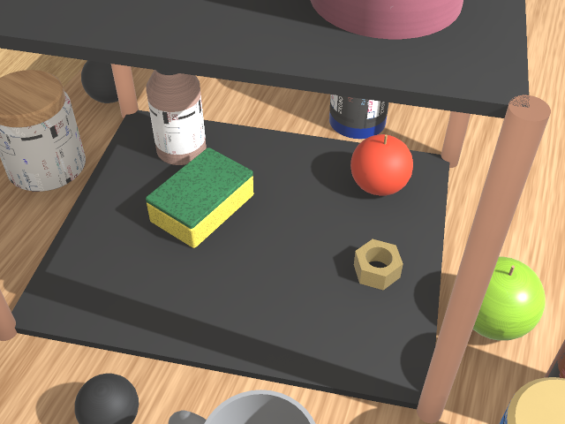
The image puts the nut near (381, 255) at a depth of 65cm.
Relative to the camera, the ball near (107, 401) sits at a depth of 52cm.
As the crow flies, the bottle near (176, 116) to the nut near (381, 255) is 24cm.
